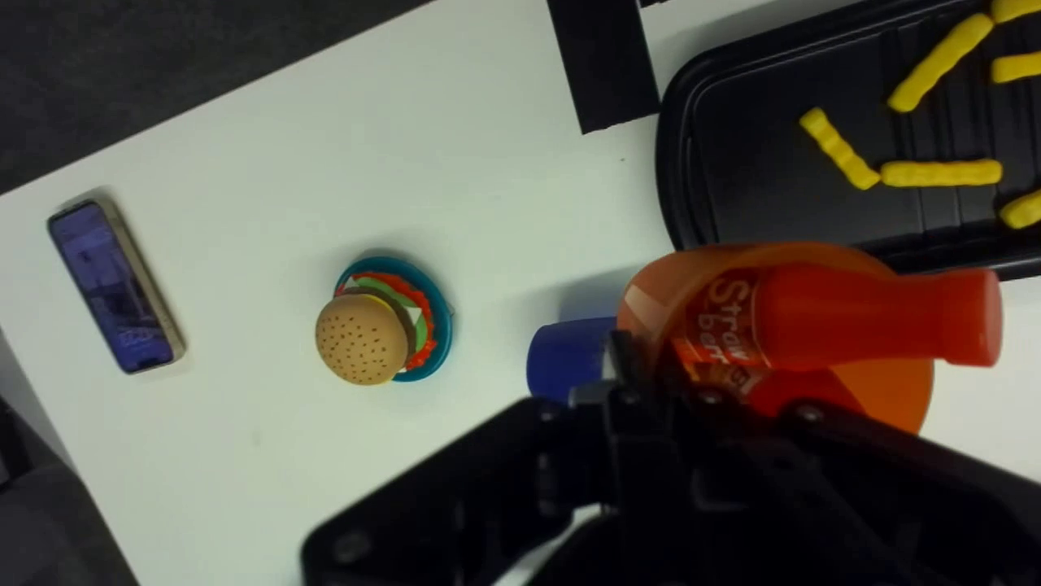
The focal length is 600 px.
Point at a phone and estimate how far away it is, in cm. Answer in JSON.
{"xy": [114, 285], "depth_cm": 50.6}
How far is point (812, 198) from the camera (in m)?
0.339
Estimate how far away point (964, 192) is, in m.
0.317
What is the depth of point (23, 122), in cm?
146.9
